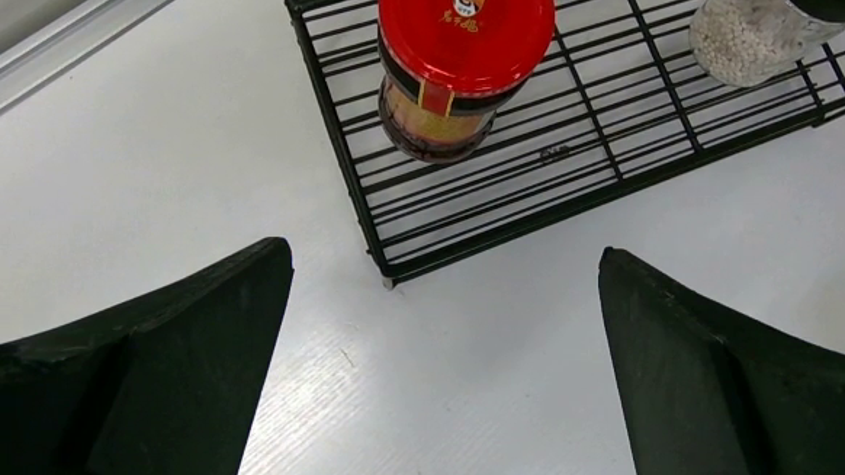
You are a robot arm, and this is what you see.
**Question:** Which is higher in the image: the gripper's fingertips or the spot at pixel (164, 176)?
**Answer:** the spot at pixel (164, 176)

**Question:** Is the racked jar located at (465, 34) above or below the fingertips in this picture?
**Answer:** above

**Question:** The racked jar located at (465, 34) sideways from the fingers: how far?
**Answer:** right: 0.5 centimeters

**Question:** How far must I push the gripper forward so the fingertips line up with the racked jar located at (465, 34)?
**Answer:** around 9.2 centimeters

